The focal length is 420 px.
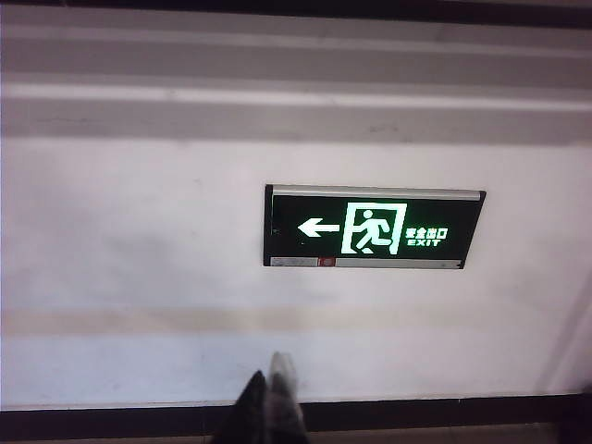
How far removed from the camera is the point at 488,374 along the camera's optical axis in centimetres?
63.7

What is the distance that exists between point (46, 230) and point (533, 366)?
2.227 ft

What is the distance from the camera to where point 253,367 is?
0.580m

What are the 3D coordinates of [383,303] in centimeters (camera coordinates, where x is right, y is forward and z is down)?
(10.7, 54.8, 10.8)

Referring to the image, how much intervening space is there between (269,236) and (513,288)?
1.074 ft

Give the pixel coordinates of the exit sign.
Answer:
(371,228)

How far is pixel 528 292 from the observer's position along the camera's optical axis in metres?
0.555

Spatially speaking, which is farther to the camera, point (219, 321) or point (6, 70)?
point (219, 321)

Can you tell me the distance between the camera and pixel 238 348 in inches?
22.12

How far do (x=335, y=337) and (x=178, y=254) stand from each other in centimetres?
23.9

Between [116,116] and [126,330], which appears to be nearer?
[116,116]

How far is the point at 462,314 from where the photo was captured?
56.6 centimetres

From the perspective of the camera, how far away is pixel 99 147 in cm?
40.3

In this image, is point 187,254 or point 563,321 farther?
point 563,321

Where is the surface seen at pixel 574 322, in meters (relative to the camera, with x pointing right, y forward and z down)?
(0.384, 0.592, 0.143)

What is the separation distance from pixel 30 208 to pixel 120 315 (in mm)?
165

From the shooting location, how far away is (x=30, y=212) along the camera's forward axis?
1.416 ft

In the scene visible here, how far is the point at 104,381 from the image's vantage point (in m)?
0.571
